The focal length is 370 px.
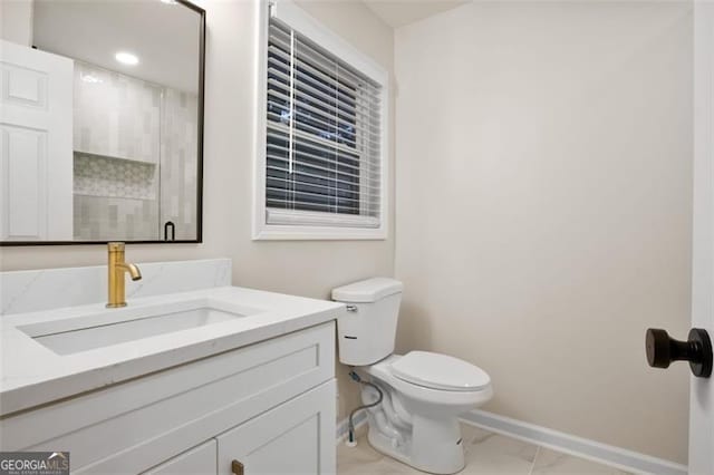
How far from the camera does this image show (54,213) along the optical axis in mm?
947

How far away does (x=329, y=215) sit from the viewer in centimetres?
190

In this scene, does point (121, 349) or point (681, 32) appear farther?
point (681, 32)

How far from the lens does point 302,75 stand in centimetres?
173

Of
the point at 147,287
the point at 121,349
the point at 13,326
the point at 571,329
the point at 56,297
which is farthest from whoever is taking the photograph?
the point at 571,329

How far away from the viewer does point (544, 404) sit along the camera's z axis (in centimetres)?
190

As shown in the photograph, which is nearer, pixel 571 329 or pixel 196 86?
pixel 196 86

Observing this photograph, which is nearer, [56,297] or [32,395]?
[32,395]

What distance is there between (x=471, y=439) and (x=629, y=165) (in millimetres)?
1564

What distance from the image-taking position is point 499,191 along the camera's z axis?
2.03 metres

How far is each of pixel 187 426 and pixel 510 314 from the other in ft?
5.76

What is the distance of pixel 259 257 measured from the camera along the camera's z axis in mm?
1494

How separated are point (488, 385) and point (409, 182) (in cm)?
127

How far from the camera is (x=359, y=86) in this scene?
2.14 m

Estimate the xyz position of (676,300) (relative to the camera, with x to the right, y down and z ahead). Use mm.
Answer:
(1396, 275, 1605)

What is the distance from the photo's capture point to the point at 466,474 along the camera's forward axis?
166 centimetres

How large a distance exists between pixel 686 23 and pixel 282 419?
222 centimetres

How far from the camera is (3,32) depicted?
87 centimetres

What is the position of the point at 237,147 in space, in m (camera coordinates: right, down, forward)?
(-0.46, -0.35, 1.42)

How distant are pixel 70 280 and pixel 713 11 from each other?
1346 millimetres

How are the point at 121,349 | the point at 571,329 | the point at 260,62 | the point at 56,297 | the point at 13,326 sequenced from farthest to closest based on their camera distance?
the point at 571,329
the point at 260,62
the point at 56,297
the point at 13,326
the point at 121,349

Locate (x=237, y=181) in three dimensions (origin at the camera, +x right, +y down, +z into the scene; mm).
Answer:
(-462, -217, 1417)

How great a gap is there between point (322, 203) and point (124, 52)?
102cm
